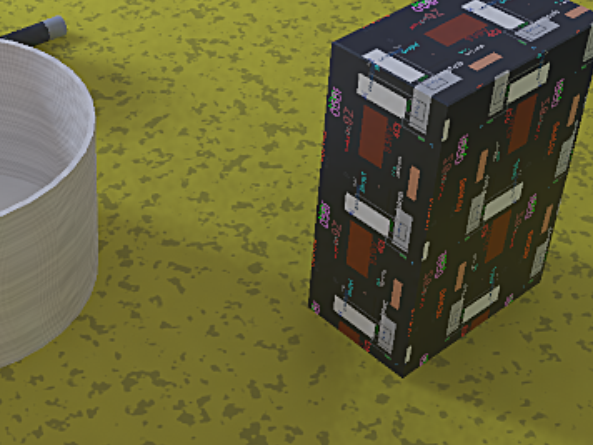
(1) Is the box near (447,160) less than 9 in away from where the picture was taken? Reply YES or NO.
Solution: NO.
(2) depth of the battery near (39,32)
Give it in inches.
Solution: 31.2 in.
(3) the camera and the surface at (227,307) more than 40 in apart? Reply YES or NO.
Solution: NO.
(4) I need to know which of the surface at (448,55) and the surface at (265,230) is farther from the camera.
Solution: The surface at (265,230).
